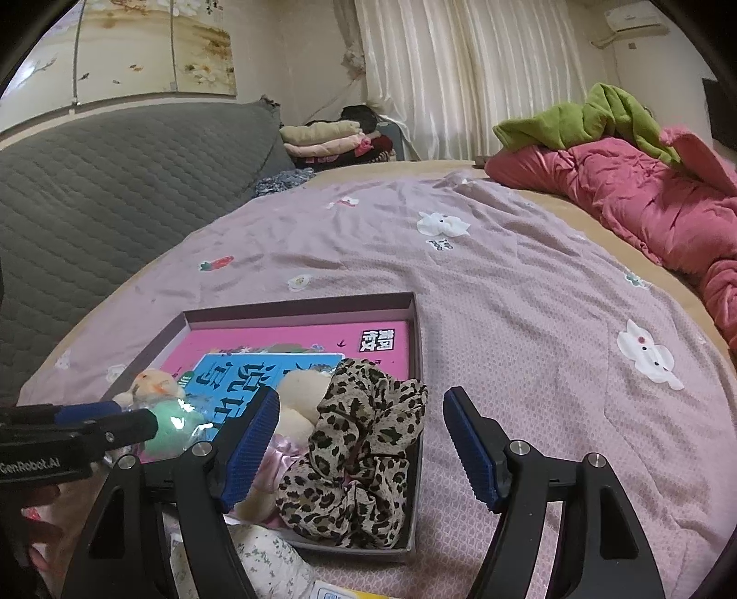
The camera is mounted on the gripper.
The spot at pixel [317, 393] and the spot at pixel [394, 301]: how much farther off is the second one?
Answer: Around 11.6 cm.
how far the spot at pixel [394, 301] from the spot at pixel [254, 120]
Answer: Around 155.9 cm.
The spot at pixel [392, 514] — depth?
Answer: Around 10.4 cm.
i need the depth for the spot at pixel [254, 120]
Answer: Around 122.2 cm.
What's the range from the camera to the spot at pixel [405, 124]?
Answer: Around 217.6 cm.
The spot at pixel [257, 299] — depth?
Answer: Around 36.9 cm.
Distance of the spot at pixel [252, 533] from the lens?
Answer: Around 8.7 cm.
